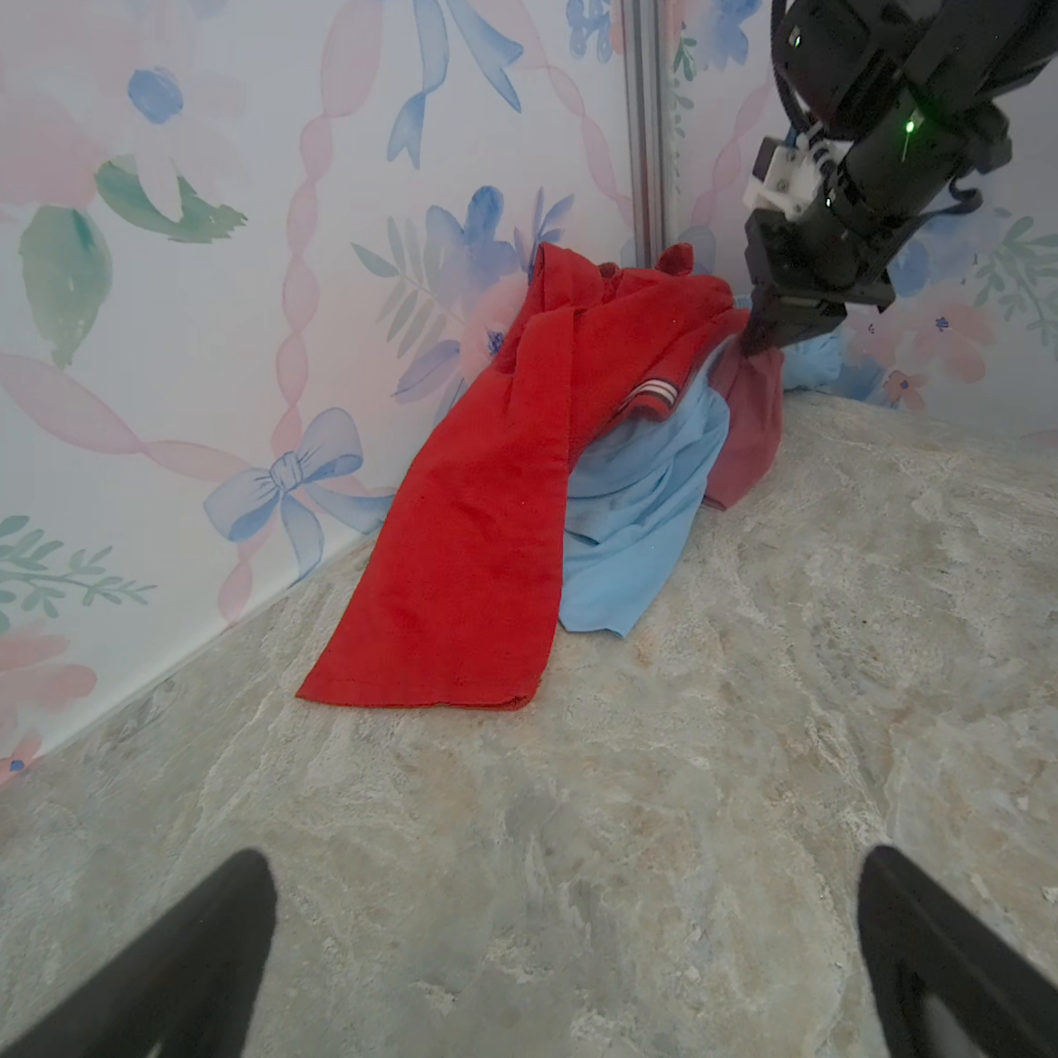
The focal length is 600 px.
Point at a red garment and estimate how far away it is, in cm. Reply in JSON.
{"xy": [445, 634], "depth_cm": 44.1}
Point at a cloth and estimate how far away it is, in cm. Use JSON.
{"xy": [636, 485], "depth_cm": 51.0}
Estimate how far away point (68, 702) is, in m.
0.451
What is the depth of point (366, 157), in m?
0.493
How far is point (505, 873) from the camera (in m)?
0.326
